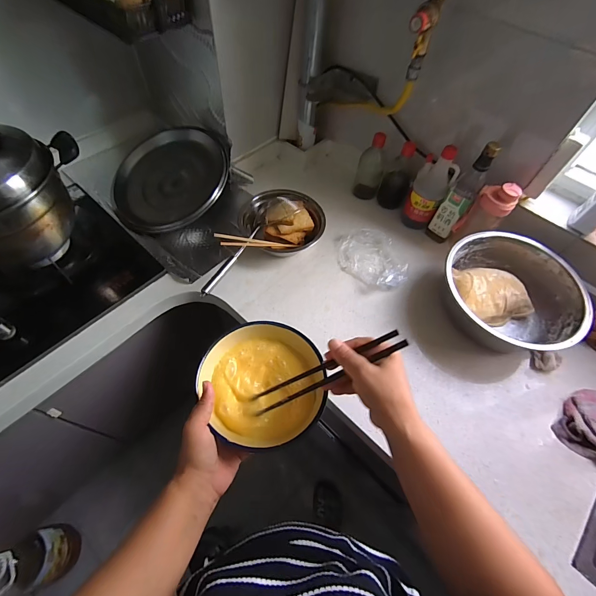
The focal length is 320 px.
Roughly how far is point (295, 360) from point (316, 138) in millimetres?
844

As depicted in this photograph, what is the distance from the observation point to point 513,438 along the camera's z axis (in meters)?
0.669

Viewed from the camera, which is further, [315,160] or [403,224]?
[315,160]

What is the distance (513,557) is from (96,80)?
142.9cm

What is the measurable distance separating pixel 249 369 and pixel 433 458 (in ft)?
0.865

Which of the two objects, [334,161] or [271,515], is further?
[271,515]

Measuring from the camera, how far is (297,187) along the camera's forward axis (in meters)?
1.015

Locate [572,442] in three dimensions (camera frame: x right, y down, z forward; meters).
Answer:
(0.551, 0.290, 0.667)

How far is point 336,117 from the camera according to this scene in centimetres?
101.1

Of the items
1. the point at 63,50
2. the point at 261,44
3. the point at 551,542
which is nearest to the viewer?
the point at 551,542

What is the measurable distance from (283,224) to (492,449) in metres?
0.668

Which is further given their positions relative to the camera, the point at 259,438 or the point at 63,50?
the point at 63,50

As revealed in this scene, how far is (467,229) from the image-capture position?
855 millimetres

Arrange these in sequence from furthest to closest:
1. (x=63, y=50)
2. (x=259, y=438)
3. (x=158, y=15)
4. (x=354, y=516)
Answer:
(x=354, y=516) > (x=63, y=50) > (x=158, y=15) > (x=259, y=438)

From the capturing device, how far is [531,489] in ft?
2.029

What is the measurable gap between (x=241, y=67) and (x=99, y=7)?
306mm

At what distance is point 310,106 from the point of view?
93.6 cm

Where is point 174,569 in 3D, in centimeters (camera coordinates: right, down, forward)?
(-12.6, 27.5, 32.1)

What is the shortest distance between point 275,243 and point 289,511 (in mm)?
1098

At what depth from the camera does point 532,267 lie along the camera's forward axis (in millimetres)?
813

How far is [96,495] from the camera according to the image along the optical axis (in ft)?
5.152

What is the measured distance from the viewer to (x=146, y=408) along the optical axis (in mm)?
1041

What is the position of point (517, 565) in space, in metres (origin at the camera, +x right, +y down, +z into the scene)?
(0.200, 0.244, 0.301)
